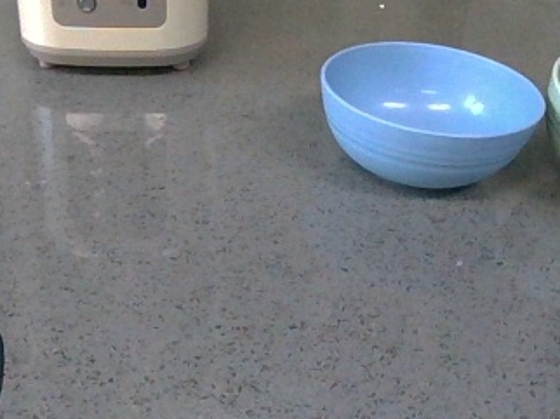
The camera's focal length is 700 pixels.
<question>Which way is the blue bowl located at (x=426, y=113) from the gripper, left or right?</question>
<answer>Right.</answer>
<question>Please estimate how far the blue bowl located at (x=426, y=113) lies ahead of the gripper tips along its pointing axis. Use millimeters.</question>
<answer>Roughly 371 mm.</answer>
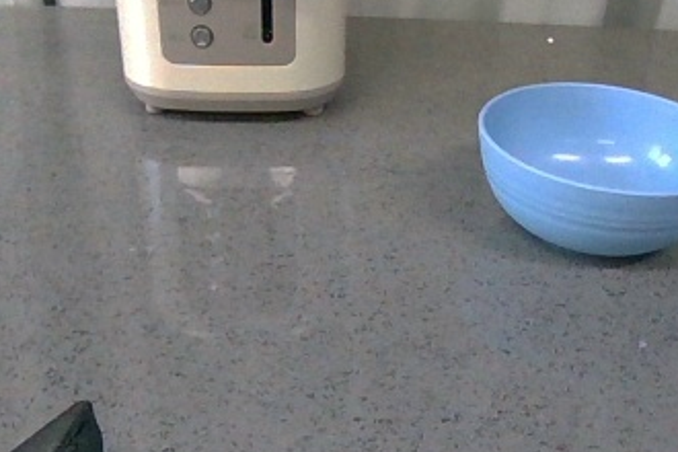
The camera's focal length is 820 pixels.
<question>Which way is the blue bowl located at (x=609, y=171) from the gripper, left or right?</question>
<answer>Right.</answer>
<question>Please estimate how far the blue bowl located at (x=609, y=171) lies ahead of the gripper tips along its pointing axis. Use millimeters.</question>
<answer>Roughly 367 mm.</answer>
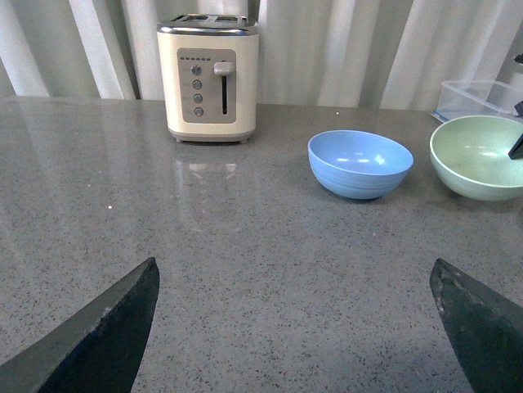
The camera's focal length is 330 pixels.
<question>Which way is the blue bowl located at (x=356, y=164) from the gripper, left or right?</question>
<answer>Right.</answer>
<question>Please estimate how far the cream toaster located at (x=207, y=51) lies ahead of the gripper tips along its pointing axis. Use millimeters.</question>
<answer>Roughly 436 mm.</answer>
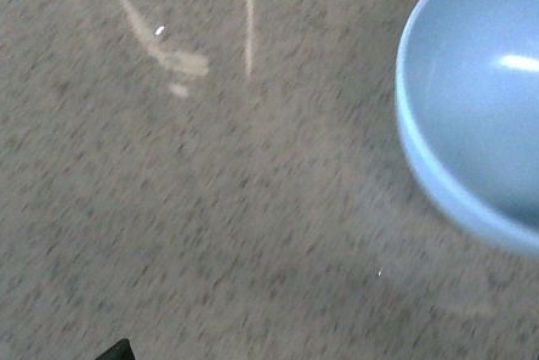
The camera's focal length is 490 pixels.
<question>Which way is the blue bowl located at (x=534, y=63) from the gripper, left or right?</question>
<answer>Right.</answer>
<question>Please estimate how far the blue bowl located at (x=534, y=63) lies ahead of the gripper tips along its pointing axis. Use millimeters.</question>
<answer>Roughly 168 mm.</answer>
